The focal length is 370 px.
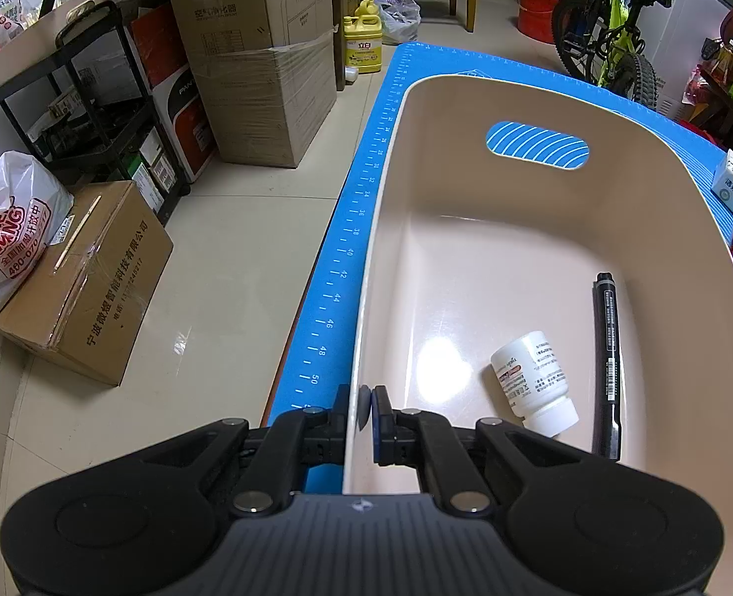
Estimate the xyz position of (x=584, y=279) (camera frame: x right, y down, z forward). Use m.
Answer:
(0.177, -0.016, 0.263)

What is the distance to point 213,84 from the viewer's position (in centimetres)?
75.5

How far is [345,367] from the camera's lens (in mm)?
225

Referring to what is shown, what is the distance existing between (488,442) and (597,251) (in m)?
0.261

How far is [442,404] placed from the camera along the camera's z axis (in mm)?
218

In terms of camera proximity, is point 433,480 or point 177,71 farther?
point 177,71

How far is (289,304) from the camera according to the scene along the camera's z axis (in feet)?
2.553

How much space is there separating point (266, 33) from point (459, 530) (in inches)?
33.84

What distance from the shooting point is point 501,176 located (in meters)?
0.259

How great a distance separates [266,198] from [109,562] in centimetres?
96.9

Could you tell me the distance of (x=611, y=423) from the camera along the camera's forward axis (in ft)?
0.651

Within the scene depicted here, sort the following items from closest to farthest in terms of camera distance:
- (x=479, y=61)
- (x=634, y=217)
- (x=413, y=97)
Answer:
(x=413, y=97)
(x=634, y=217)
(x=479, y=61)

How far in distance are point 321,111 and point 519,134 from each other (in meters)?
0.835

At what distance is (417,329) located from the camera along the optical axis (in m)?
0.243

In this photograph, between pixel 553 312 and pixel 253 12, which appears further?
pixel 253 12

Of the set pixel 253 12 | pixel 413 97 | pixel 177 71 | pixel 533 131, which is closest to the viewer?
pixel 413 97

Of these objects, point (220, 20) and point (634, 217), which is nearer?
point (634, 217)

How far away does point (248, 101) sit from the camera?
796mm

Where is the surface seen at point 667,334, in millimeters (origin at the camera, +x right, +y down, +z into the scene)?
(217, 25, 200)

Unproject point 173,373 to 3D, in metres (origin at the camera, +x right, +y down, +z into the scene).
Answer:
(-0.408, 0.158, 0.696)

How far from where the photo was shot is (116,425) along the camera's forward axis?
24.83 inches

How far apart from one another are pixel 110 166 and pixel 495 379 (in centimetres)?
87.1

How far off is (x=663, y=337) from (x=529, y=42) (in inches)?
81.19
